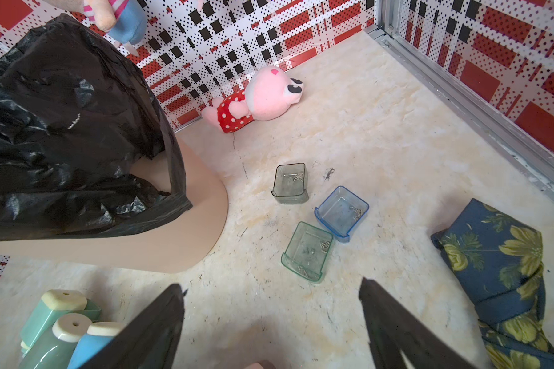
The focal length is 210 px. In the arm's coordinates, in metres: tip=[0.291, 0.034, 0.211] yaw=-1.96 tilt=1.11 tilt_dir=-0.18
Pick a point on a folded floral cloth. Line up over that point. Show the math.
Folded floral cloth: pixel (500, 255)
Where the gripper would land: (333, 322)
Error right in the image ≈ 0.164 m
Error up in the image ≈ 0.046 m
Image right, in the arm's axes = (cos(yaw), sin(yaw)) = (cos(-1.96), sin(-1.96)) = (-0.379, -0.925)
Image up, in the arm's axes = (-sin(yaw), cos(yaw)) = (0.925, -0.379)
Move = error right * image right + error up * image up = 0.164 * (-0.379, -0.925) + 0.046 * (0.925, -0.379) = (-0.020, -0.169) m
Target = tip + move = (0.291, 0.034) + (-0.020, -0.169) = (0.271, -0.135) m
Length of the move = sqrt((-0.020)^2 + (-0.169)^2) = 0.170 m
Already lined up (within 0.02 m)? 0.170 >= 0.02, so no
